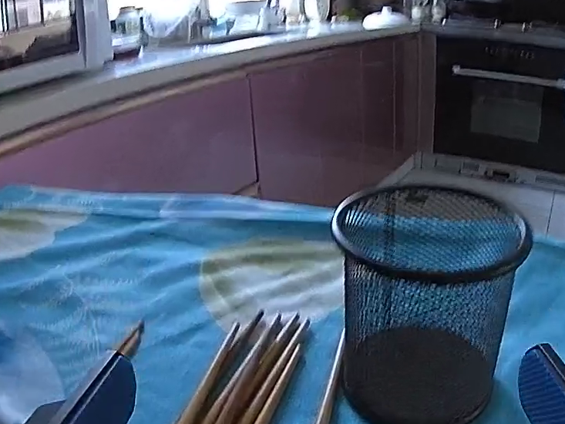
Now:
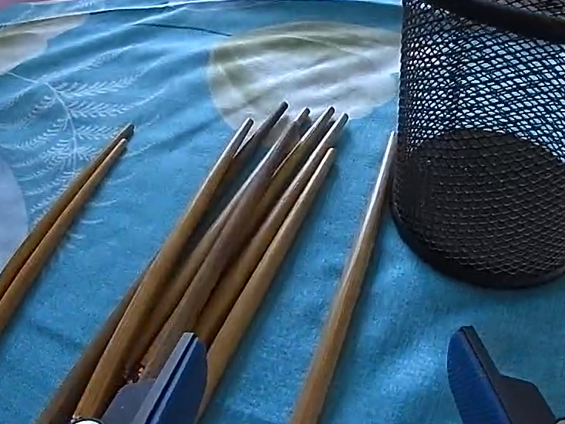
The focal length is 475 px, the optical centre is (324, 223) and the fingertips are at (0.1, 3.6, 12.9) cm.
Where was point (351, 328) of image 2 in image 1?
out of view
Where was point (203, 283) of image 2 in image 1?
out of view
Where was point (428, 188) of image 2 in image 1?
[369, 371]
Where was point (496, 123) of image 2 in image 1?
[416, 323]
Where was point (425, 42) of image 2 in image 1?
[360, 277]
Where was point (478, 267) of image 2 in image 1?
[406, 422]
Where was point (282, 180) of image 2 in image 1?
[265, 369]
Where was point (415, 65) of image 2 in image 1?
[355, 290]
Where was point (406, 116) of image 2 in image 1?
[350, 324]
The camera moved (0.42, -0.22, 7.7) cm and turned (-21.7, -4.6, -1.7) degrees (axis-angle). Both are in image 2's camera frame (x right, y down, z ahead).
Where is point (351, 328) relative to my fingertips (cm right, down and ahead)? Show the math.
Match in image 1: out of view, so can't triangulate
Depth ~ 15.0 cm
Right of the camera = (x - centre x) * depth / focal length = (351 - 324) * 15.0 / 475 = 0.9 cm
Down from the camera = (y - centre y) * depth / focal length = (328 - 223) * 15.0 / 475 = 3.3 cm
From the fingertips = (right, down, depth) - fingertips = (0.9, 3.3, 15.0) - (0.1, 3.6, 12.9) = (0.8, -0.3, 2.1) cm
Would the fingertips close on that exact spot? no
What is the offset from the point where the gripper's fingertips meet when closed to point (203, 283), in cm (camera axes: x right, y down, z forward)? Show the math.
Match in image 1: out of view, so can't triangulate
Depth ~ 15.6 cm
Right of the camera = (x - centre x) * depth / focal length = (203 - 324) * 15.6 / 475 = -4.0 cm
Down from the camera = (y - centre y) * depth / focal length = (283 - 223) * 15.6 / 475 = 2.0 cm
From the fingertips = (right, down, depth) - fingertips = (-4.0, 2.0, 15.6) - (0.1, 3.6, 12.9) = (-4.1, -1.6, 2.7) cm
Would the fingertips close on that exact spot? no
